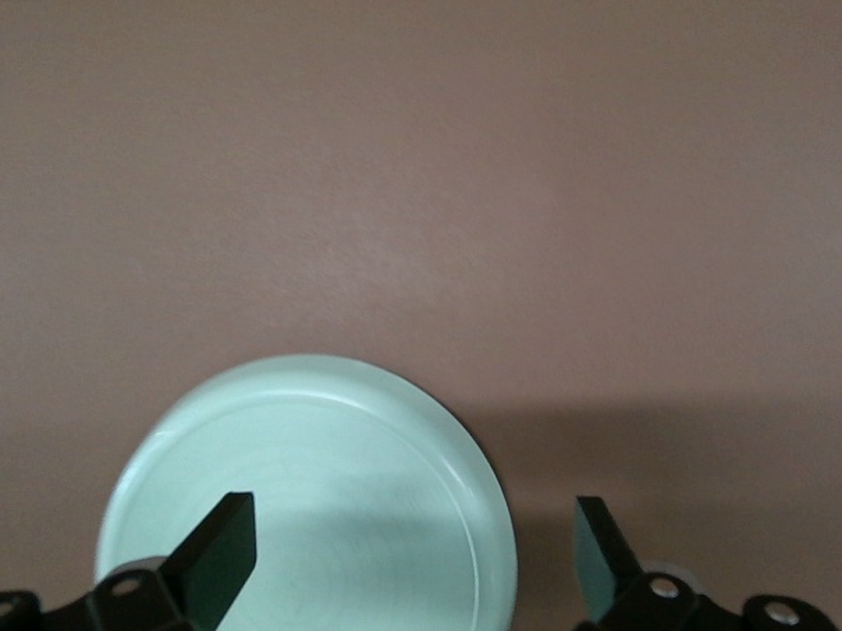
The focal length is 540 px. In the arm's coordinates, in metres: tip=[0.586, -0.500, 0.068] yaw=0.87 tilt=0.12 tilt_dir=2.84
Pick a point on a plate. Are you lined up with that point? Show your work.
Plate: pixel (320, 493)
Spot straight below the gripper: (430, 461)
Gap right in the picture ~ -0.046 m
Gap up in the picture ~ -0.014 m
Picture right, in the arm's axes = (cos(yaw), sin(yaw)) = (cos(0.87), sin(0.87)) = (0.645, 0.764)
Picture up, in the arm's axes = (-sin(yaw), cos(yaw)) = (-0.764, 0.645)
Move = gap right * picture right + gap up * picture up = -0.046 * (0.645, 0.764) + (-0.014) * (-0.764, 0.645) = (-0.019, -0.044) m
Target = tip + move = (0.586, -0.500) + (-0.019, -0.044) = (0.567, -0.544) m
Length of the move = sqrt((-0.019)**2 + (-0.044)**2) = 0.048 m
Lined up (within 0.02 m)? 0.048 >= 0.02, so no
